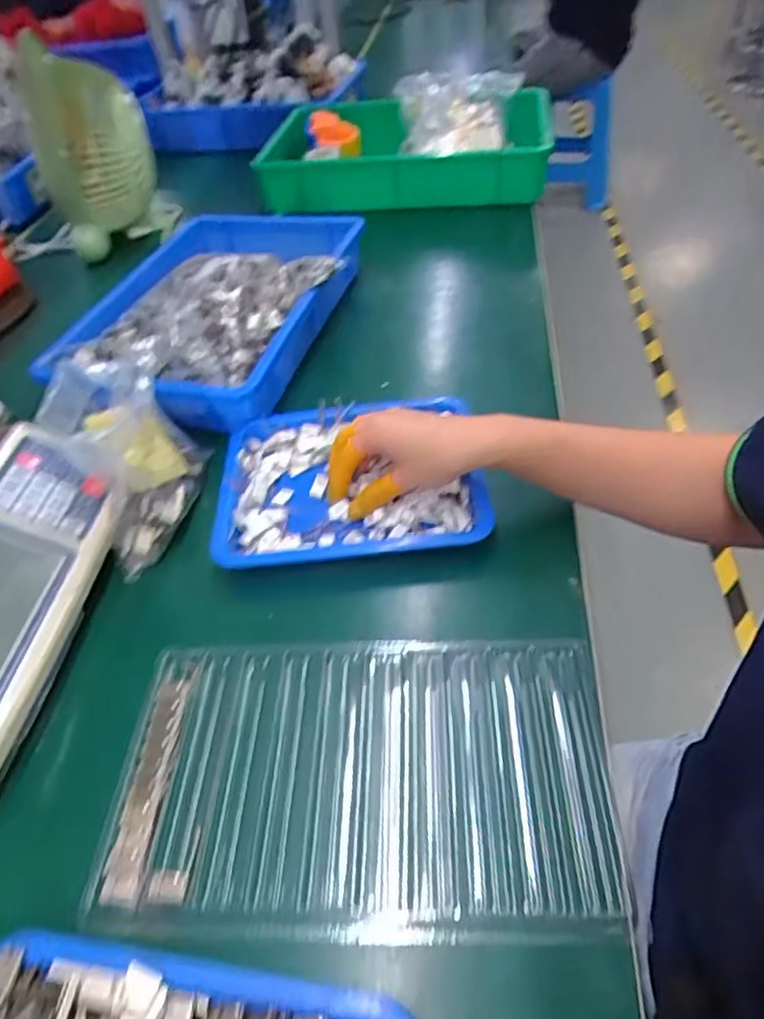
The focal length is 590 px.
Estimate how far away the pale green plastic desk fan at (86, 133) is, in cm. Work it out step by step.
Edges: (23, 31), (104, 259)
Real size: about 34.1 cm
Size in pixels = sqrt((104 - 23)^2 + (259 - 31)^2) = 242 px
Distance from the camera = focal length * real size / size in pixels = 590 * 34.1 / 242 = 83.1 cm
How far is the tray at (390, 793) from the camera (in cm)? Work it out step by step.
Edges: (87, 885), (625, 885)
Real size: about 32.6 cm
Size in pixels = 625 - 87 = 538 px
Distance from the camera = focal length * real size / size in pixels = 590 * 32.6 / 538 = 35.8 cm
